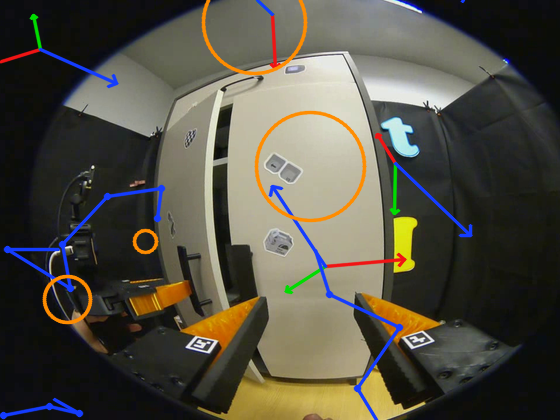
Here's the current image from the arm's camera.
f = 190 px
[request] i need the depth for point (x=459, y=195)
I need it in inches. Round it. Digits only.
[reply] 25
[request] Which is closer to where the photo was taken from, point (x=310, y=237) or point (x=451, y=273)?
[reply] point (x=310, y=237)
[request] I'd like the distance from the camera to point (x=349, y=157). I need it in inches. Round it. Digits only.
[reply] 11
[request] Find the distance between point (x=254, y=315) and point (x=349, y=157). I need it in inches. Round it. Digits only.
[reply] 11
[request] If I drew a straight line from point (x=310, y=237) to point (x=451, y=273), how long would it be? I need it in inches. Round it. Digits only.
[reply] 40
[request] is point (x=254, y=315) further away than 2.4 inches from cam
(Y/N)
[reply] Y
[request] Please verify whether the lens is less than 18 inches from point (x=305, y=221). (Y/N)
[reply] Y
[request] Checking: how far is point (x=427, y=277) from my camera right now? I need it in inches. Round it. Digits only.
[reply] 28
